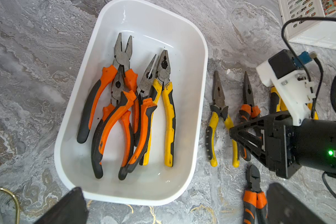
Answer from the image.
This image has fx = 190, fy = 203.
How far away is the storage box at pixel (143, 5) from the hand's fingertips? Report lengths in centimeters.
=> Approximately 24.4cm.
